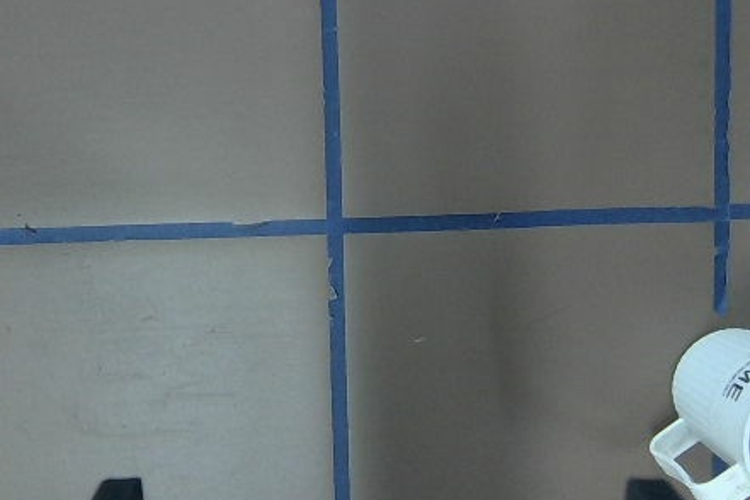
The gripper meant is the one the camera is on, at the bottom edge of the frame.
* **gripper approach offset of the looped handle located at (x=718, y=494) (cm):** 25.1
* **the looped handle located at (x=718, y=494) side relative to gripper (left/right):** right
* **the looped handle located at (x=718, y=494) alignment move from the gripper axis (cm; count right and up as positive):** [20.4, -12.0]
